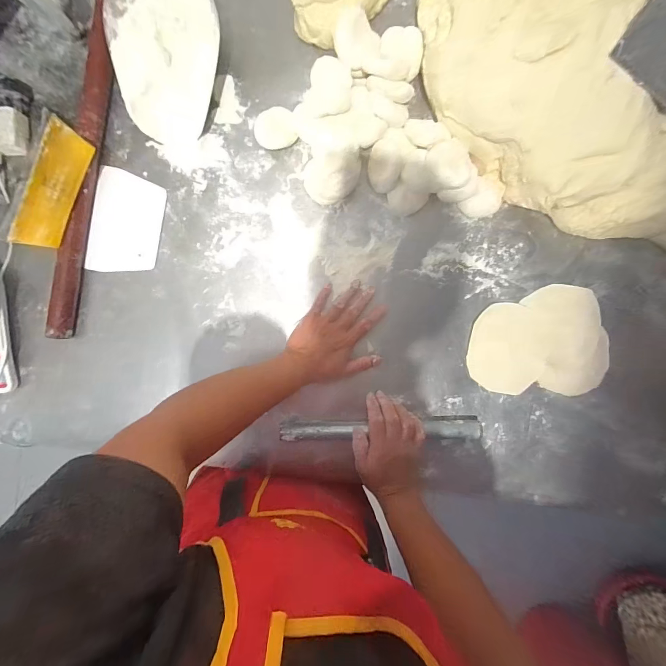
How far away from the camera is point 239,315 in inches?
19.43

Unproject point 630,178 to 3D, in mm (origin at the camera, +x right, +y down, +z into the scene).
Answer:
(366, -190, 407)

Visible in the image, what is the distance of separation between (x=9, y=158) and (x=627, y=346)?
37.86 inches

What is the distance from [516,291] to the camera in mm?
498

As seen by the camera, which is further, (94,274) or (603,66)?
(94,274)

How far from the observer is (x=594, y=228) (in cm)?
46.1

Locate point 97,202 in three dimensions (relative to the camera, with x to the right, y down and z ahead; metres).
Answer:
(-0.349, -0.194, 0.489)

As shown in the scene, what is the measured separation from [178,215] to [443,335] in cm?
43.9

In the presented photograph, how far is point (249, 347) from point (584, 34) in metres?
0.556

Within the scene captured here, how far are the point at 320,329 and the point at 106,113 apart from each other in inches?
17.55

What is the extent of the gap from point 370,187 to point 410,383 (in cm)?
30.1

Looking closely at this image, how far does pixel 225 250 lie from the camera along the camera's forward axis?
19.29 inches

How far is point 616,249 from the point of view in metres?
0.483

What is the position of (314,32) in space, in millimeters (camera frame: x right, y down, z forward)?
(-25, -418, 458)

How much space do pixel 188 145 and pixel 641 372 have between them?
2.493 feet

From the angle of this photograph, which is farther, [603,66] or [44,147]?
[44,147]

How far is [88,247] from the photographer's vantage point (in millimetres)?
491

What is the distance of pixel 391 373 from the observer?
0.508 metres

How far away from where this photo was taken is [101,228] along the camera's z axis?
0.493m

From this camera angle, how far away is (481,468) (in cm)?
50.0
